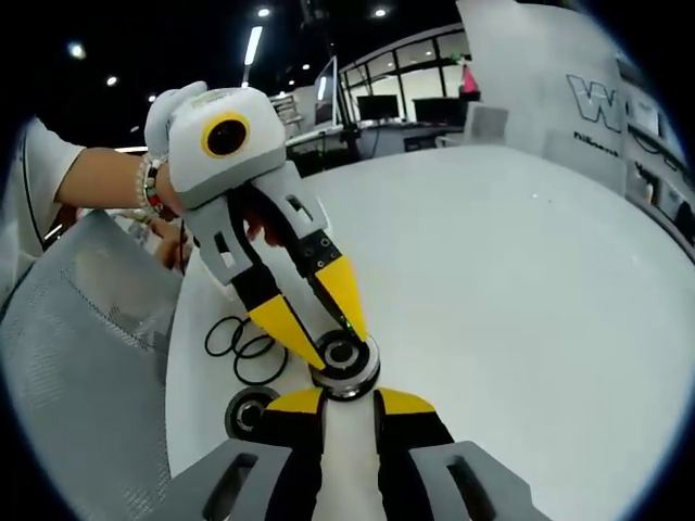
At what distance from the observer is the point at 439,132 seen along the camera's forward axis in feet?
5.583

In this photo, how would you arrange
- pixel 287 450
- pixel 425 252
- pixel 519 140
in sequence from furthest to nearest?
1. pixel 519 140
2. pixel 425 252
3. pixel 287 450

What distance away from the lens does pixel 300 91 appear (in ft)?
12.511

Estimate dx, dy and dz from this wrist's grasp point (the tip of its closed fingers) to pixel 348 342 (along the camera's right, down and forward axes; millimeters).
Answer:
(-6, -23, 5)

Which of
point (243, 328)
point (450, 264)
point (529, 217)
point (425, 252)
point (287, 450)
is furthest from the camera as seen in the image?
point (529, 217)

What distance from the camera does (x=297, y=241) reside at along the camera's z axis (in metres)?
0.128

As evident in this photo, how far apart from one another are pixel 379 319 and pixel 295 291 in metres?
0.084

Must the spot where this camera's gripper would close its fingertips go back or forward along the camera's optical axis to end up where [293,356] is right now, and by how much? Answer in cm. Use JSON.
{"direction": "forward", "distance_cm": 2.6}

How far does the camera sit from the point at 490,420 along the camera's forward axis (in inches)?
3.59

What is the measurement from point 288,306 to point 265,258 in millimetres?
166

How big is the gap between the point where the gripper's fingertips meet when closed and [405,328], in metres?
0.052

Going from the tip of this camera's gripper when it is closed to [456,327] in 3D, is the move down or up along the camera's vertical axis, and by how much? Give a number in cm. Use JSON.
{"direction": "up", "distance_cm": 2.6}

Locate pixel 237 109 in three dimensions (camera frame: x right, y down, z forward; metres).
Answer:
(-0.060, -0.089, 0.086)

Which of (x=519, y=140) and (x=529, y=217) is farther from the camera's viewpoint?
(x=519, y=140)

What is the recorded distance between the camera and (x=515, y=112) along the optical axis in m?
1.112

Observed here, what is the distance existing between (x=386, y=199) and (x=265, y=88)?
5.488 meters

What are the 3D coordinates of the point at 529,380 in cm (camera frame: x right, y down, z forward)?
(11.3, 6.6, 10.0)

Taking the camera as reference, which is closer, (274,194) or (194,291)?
(274,194)

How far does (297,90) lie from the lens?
3.800 m

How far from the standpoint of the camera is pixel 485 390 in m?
0.106

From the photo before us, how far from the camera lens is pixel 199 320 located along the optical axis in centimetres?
19.6

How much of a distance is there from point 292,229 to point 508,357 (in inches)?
6.31

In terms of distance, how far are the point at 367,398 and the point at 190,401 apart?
13.5 centimetres

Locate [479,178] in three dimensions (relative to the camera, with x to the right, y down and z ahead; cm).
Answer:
(26.9, -20.4, 39.2)

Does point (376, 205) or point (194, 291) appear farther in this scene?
point (376, 205)

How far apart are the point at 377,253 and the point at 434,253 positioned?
0.192ft

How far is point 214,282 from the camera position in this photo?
0.245 metres
